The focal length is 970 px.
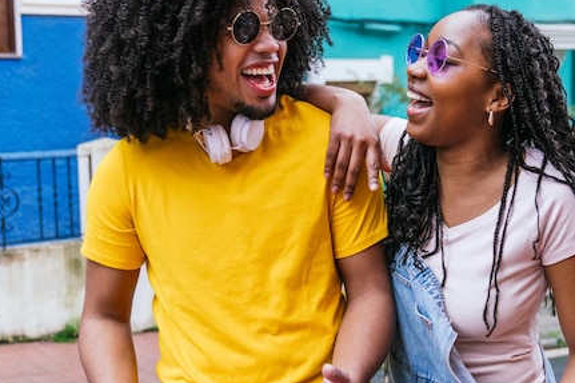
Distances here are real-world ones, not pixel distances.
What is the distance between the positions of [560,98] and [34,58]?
8.07 metres

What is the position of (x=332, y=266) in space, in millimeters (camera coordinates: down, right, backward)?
(185, 112, -2406)

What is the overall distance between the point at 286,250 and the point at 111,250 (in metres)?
0.44

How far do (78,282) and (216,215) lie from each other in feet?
21.6

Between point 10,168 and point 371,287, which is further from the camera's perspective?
point 10,168

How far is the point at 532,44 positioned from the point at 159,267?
1.09 m

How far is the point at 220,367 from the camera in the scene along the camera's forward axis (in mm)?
2313

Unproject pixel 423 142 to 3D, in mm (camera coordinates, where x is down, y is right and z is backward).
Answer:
(-125, 344, -2446)

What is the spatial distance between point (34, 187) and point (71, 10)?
187 cm

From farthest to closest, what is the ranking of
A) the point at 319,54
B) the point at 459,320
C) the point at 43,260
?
1. the point at 43,260
2. the point at 319,54
3. the point at 459,320

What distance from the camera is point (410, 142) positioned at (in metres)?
2.67

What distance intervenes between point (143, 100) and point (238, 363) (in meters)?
0.68

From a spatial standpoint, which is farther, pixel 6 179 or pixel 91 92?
pixel 6 179

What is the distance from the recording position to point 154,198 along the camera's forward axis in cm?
240

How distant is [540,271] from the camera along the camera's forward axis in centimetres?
231

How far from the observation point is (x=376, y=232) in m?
2.45

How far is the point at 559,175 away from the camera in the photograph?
231 cm

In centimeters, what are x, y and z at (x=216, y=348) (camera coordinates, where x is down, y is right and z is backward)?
(37, -17, -233)

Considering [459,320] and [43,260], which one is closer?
[459,320]

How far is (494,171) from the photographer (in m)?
2.40

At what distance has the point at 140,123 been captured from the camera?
2437mm

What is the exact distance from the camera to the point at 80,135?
10.2m

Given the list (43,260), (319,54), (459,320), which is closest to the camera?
(459,320)
